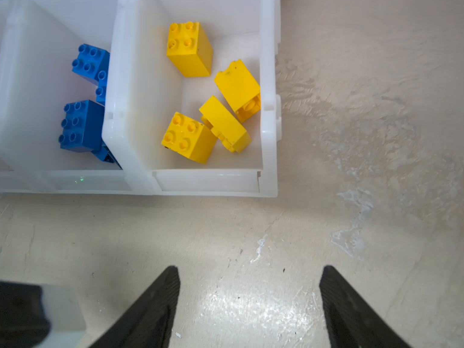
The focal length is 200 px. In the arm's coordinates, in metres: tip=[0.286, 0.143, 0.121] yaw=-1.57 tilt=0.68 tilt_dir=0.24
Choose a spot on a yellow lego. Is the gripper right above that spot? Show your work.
Yellow lego: at (190, 51)
Where the gripper would land: (269, 241)
Error right in the image ≈ -0.067 m
Error up in the image ≈ 0.169 m
Image right, in the arm's axes = (cos(yaw), sin(yaw)) = (cos(-1.57), sin(-1.57)) = (0.001, -1.000)
Image up, in the arm's axes = (-sin(yaw), cos(yaw)) = (1.000, 0.001)
Move = error right * image right + error up * image up = -0.067 * (0.001, -1.000) + 0.169 * (1.000, 0.001) = (0.169, 0.067) m
Target = tip + move = (0.286, 0.143) + (0.169, 0.067) = (0.455, 0.210) m
Length of the move = sqrt(0.169^2 + 0.067^2) = 0.182 m
Lined up (within 0.02 m)? 0.182 >= 0.02, so no
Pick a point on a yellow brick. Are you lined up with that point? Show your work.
Yellow brick: at (238, 86)
Where the gripper would land: (269, 241)
Error right in the image ≈ -0.021 m
Error up in the image ≈ 0.134 m
Image right, in the arm's axes = (cos(yaw), sin(yaw)) = (cos(-1.57), sin(-1.57)) = (0.001, -1.000)
Image up, in the arm's axes = (-sin(yaw), cos(yaw)) = (1.000, 0.001)
Move = error right * image right + error up * image up = -0.021 * (0.001, -1.000) + 0.134 * (1.000, 0.001) = (0.134, 0.021) m
Target = tip + move = (0.286, 0.143) + (0.134, 0.021) = (0.420, 0.164) m
Length of the move = sqrt(0.134^2 + 0.021^2) = 0.136 m
Lined up (within 0.02 m)? 0.136 >= 0.02, so no
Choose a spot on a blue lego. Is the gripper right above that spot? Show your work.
Blue lego: at (91, 62)
Where the gripper would land: (269, 241)
Error right in the image ≈ -0.178 m
Error up in the image ≈ 0.173 m
Image right, in the arm's axes = (cos(yaw), sin(yaw)) = (cos(-1.57), sin(-1.57)) = (0.001, -1.000)
Image up, in the arm's axes = (-sin(yaw), cos(yaw)) = (1.000, 0.001)
Move = error right * image right + error up * image up = -0.178 * (0.001, -1.000) + 0.173 * (1.000, 0.001) = (0.173, 0.178) m
Target = tip + move = (0.286, 0.143) + (0.173, 0.178) = (0.459, 0.321) m
Length of the move = sqrt(0.173^2 + 0.178^2) = 0.248 m
Lined up (within 0.02 m)? 0.248 >= 0.02, so no
